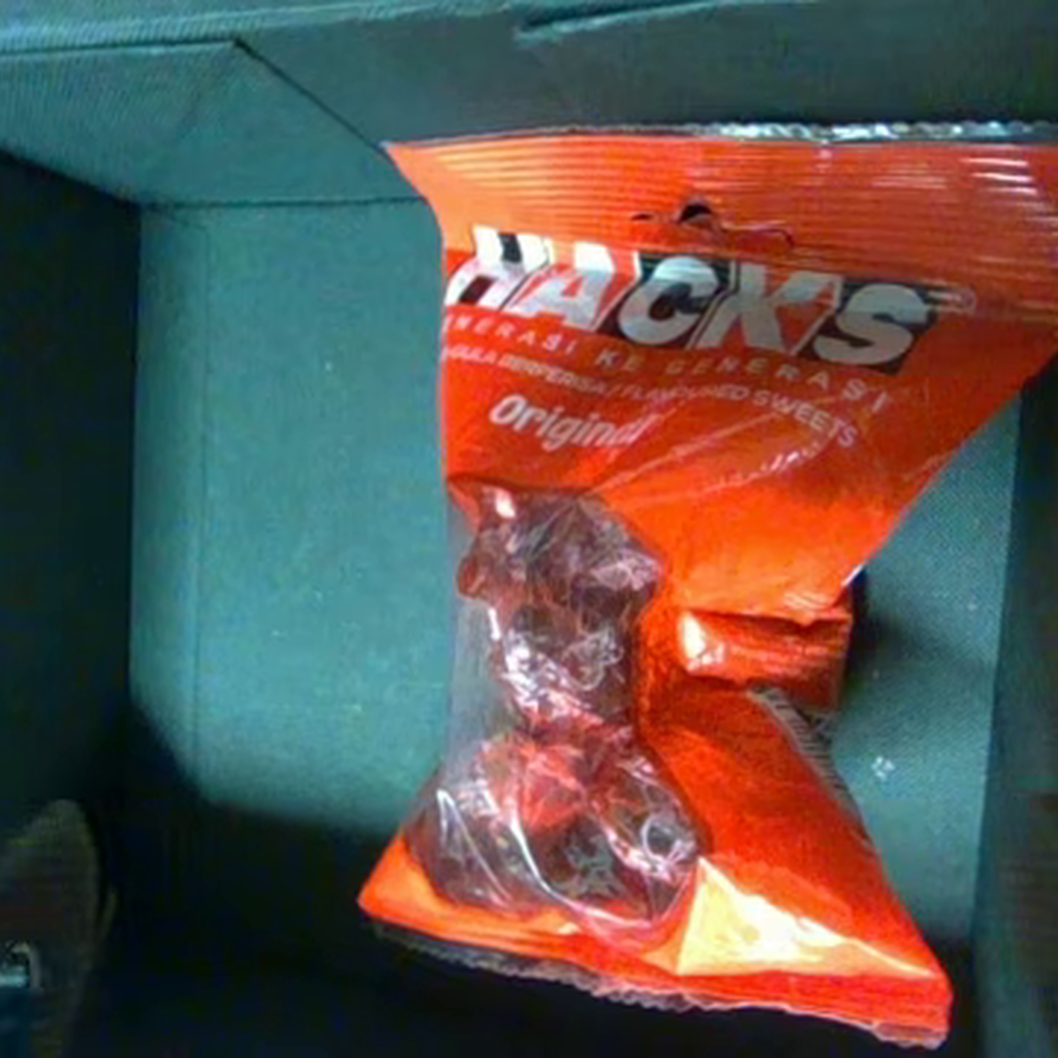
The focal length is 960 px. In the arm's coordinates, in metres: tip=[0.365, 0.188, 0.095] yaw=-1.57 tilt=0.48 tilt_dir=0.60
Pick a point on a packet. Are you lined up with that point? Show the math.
Packet: pixel (695, 589)
Where the gripper would land: (634, 745)
Offset right in the picture ≈ 0.009 m
Offset up in the picture ≈ 0.023 m
Picture right, in the arm's axes = (cos(yaw), sin(yaw)) = (cos(-1.57), sin(-1.57)) = (0.001, -1.000)
Picture up, in the arm's axes = (-sin(yaw), cos(yaw)) = (1.000, 0.001)
Move = offset right × picture right + offset up × picture up = 0.009 × (0.001, -1.000) + 0.023 × (1.000, 0.001) = (0.023, -0.009) m
New position = tip + move = (0.365, 0.188) + (0.023, -0.009) = (0.388, 0.179) m
Distance to move = √(0.023² + (-0.009)²) = 0.025 m
Lined up (within 0.02 m)? 0.025 ≥ 0.02, so no
